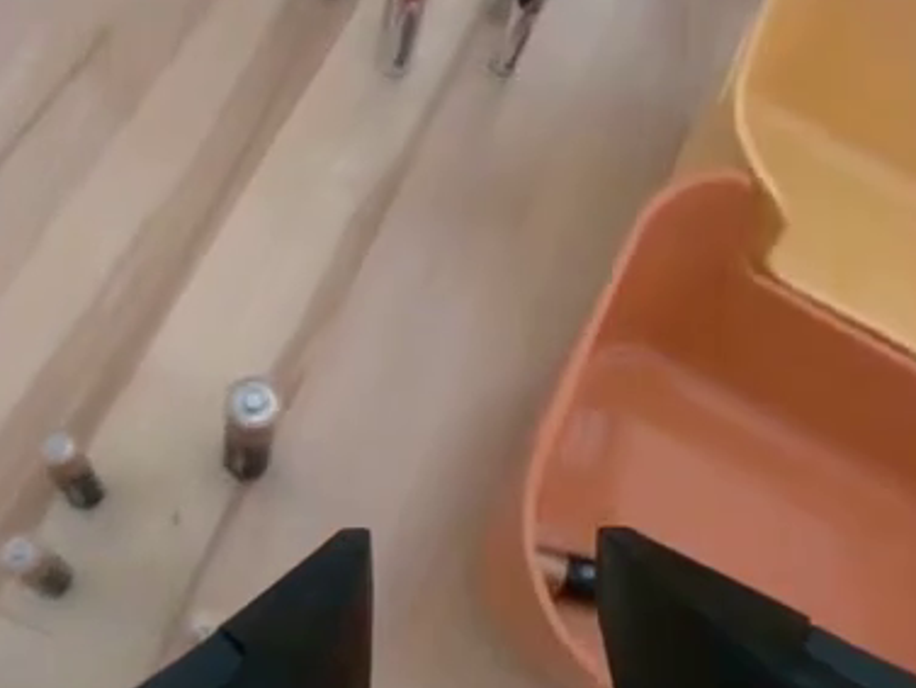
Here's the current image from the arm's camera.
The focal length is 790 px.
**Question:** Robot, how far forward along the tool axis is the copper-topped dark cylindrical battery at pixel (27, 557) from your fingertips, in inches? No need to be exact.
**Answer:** ~2in

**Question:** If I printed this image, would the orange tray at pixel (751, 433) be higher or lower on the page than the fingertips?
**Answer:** Higher

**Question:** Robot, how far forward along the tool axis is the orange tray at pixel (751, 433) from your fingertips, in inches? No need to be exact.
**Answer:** ~6in

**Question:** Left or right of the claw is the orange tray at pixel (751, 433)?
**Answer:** Right

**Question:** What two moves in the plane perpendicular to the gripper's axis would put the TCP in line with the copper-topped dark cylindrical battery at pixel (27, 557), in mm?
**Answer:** 94mm left / 32mm down

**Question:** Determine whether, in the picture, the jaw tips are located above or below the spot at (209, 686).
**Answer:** Above

